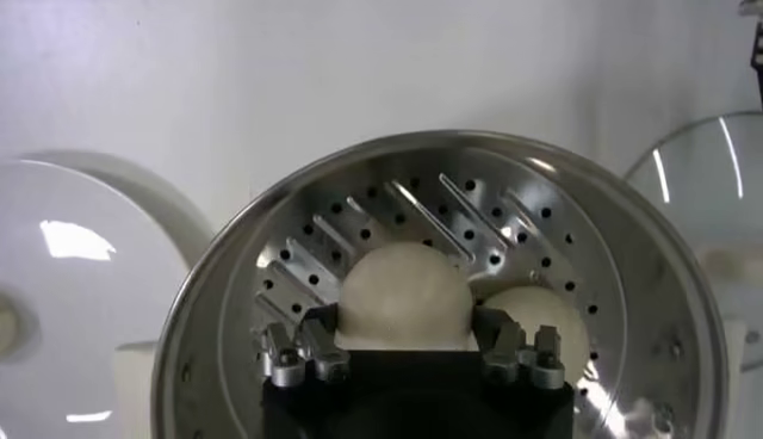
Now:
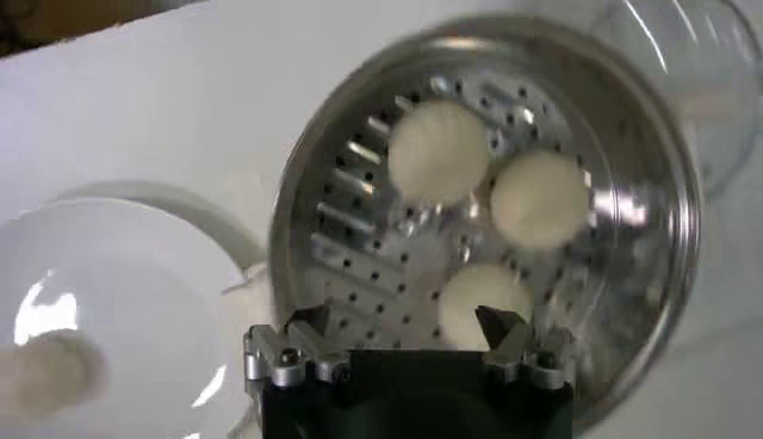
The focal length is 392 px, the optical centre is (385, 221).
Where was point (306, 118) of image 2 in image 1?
[315, 145]
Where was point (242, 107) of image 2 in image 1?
[251, 114]
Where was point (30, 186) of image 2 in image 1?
[13, 130]
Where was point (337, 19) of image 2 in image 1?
[381, 49]
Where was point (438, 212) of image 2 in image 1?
hidden
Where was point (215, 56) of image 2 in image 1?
[238, 52]
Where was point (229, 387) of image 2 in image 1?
hidden
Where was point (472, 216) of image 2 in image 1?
hidden
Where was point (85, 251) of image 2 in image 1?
[48, 212]
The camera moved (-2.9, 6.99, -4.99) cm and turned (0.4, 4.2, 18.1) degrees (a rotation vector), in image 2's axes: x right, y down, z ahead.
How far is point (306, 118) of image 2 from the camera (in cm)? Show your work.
In image 1: (315, 145)
Lens distortion: small
With the camera's turn undone = (315, 145) rotated by (-0.4, -4.2, -18.1) degrees = (265, 177)
Shift in y = 177 − 118 = 59 px
Pixels from centre = 177 − 221 = -44 px
Depth = (focal length × move down − pixels from centre × move ahead) ÷ shift = (392 × 6.99 − (-44) × (-4.99)) ÷ 59 = (2740.08 − 219.56) ÷ 59 = 2520.52 ÷ 59 = 42.7 cm
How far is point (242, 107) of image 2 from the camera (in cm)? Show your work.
In image 1: (251, 114)
Lens distortion: small
With the camera's turn undone = (251, 114) rotated by (-0.4, -4.2, -18.1) degrees = (191, 166)
Shift in y = 166 − 107 = 59 px
Pixels from centre = 166 − 221 = -55 px
Depth = (focal length × move down − pixels from centre × move ahead) ÷ shift = (392 × 6.99 − (-55) × (-4.99)) ÷ 59 = (2740.08 − 274.45) ÷ 59 = 2465.63 ÷ 59 = 41.8 cm
